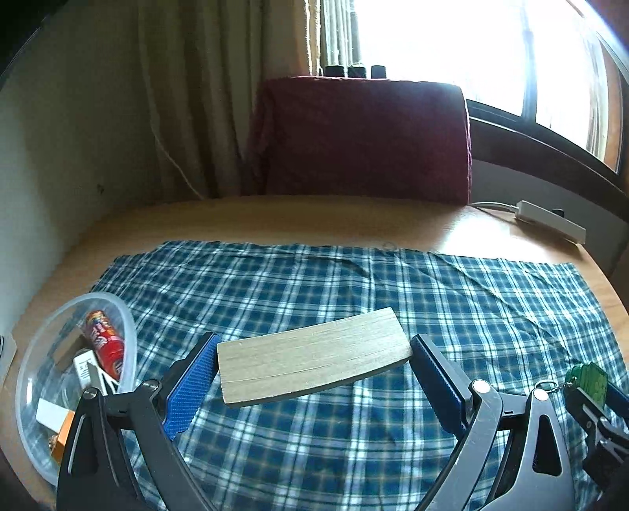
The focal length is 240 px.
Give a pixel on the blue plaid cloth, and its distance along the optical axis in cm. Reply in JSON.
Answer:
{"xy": [354, 283], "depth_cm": 22.5}

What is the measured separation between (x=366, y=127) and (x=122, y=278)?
1.545 ft

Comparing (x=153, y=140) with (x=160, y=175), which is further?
(x=160, y=175)

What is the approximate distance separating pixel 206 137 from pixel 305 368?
644 millimetres

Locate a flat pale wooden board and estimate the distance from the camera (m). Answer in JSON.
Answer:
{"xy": [312, 355], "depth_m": 0.097}

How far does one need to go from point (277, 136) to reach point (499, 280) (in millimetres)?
458

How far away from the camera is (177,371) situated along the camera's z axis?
0.249 ft

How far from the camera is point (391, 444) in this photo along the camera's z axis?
111 mm

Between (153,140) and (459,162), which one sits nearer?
(459,162)

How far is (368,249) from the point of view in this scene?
0.863 feet

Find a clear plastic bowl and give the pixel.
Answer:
[129, 326]

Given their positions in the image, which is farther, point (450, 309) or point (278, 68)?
point (278, 68)

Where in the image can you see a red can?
(104, 342)

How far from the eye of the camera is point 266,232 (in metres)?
0.317

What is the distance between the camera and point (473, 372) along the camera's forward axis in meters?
0.136

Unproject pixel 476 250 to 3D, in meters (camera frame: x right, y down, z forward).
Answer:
(0.198, -0.019, 0.248)

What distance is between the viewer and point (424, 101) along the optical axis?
12.41 inches

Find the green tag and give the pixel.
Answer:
[587,381]

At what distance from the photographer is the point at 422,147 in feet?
1.185

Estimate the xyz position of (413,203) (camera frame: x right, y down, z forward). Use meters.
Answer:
(0.159, -0.099, 0.357)

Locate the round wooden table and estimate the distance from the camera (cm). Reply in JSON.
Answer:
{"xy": [314, 220], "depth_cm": 33.2}

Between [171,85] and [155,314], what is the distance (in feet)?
2.079

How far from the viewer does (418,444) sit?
108mm
